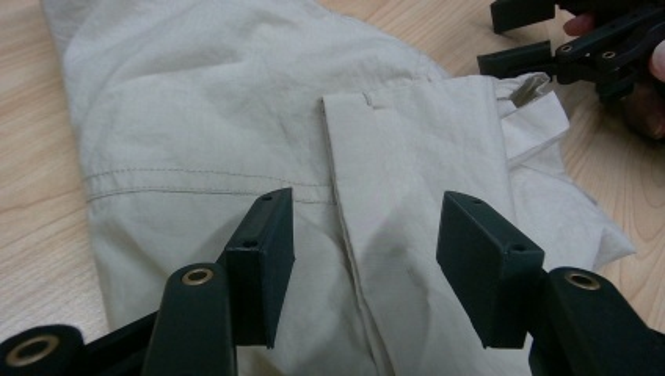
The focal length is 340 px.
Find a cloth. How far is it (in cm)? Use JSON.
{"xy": [243, 97], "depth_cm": 11.8}
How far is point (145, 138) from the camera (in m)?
0.105
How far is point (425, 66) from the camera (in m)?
0.150
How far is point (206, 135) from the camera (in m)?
0.104
